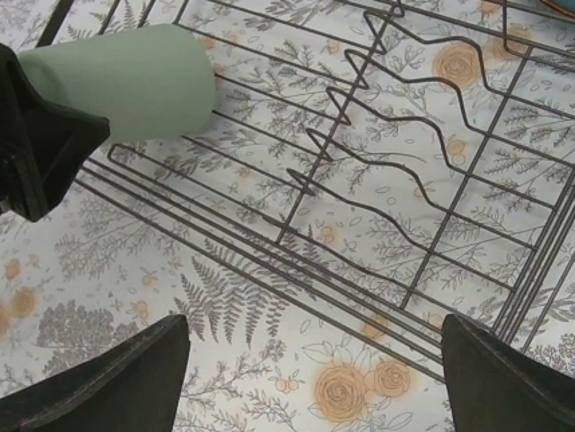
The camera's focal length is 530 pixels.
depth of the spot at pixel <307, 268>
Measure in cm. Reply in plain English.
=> From the lens, the spot at pixel <307, 268> is about 41.7cm away.
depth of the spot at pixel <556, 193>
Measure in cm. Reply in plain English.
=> From the lens, the spot at pixel <556, 193> is about 35.8cm away.
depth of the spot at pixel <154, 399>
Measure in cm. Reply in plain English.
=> From the lens, the spot at pixel <154, 399> is about 12.0cm away.
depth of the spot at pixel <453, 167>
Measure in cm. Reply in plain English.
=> From the lens, the spot at pixel <453, 167> is about 37.4cm away.
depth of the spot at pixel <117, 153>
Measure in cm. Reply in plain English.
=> From the lens, the spot at pixel <117, 153> is about 52.1cm away.
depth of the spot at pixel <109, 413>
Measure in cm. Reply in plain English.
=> From the lens, the spot at pixel <109, 413> is about 9.5cm away.
